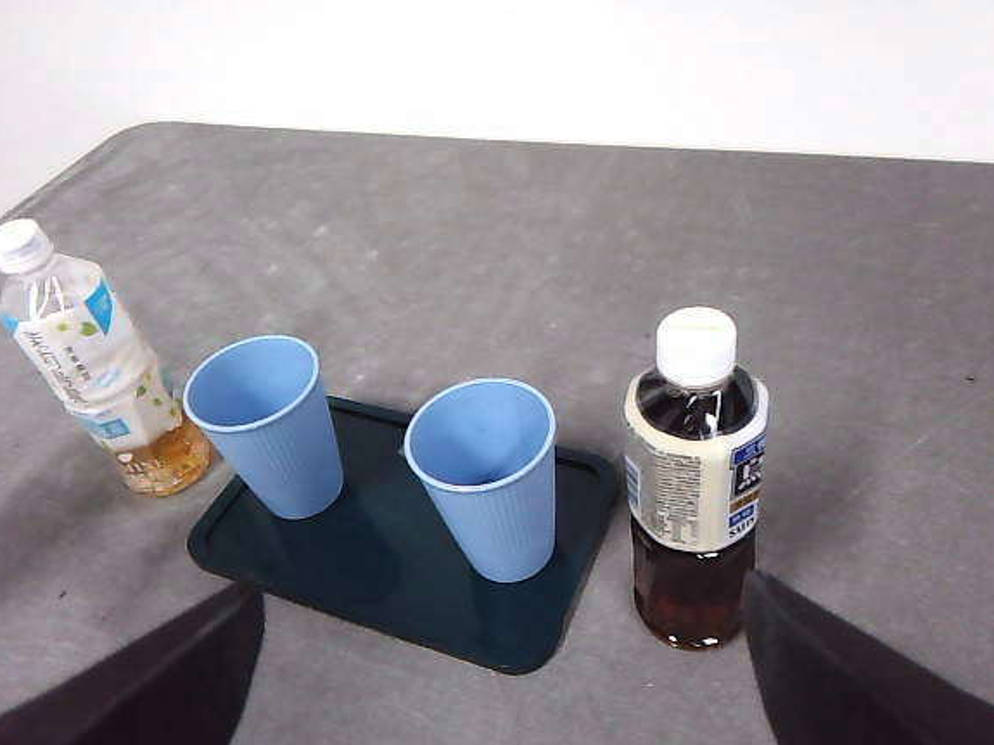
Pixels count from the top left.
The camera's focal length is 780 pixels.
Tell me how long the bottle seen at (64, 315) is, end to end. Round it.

21 centimeters.

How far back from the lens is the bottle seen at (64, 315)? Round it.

44 centimeters.

